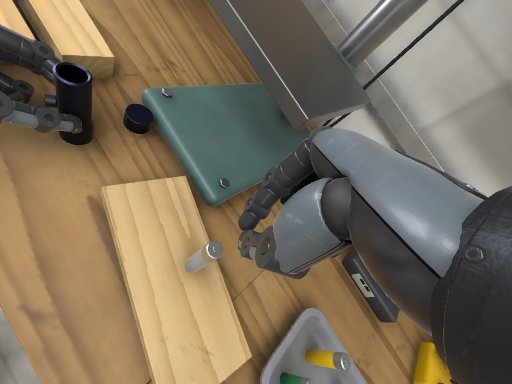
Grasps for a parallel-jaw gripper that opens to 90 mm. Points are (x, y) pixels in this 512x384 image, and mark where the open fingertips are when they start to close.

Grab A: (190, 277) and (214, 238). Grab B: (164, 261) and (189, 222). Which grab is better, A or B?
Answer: A

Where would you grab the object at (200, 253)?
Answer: [[194, 239], [211, 274]]

